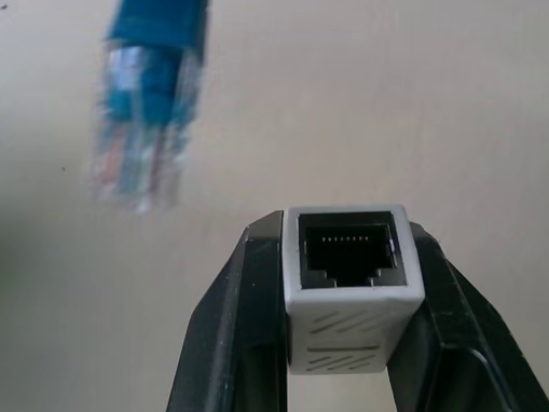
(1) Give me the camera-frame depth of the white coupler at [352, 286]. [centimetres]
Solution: 6.9 cm.
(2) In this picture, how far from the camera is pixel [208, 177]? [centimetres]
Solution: 13.1 cm.
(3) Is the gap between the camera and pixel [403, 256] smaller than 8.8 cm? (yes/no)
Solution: Yes.
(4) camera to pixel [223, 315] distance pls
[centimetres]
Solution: 6.5 cm.
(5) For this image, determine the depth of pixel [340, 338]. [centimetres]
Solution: 7.3 cm.
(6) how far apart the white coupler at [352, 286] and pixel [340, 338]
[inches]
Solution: 0.4 in.
